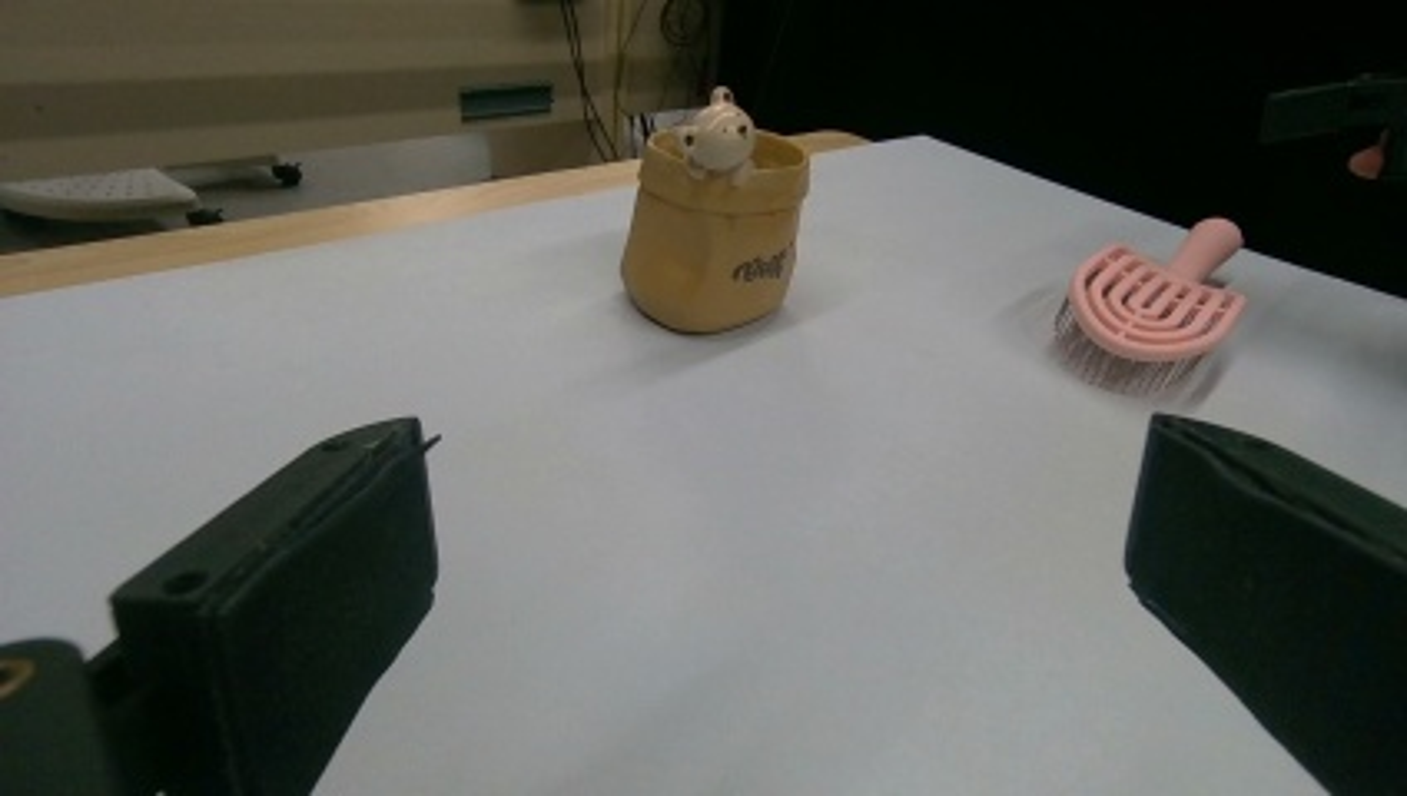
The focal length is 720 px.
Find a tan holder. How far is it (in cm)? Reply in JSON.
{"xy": [711, 243], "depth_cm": 31.3}
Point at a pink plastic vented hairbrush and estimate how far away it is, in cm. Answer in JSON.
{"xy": [1146, 316], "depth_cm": 34.4}
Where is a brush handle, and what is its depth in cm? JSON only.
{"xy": [1209, 247], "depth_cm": 42.3}
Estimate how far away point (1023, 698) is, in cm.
19.9
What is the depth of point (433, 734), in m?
0.17
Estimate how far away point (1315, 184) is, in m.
0.99
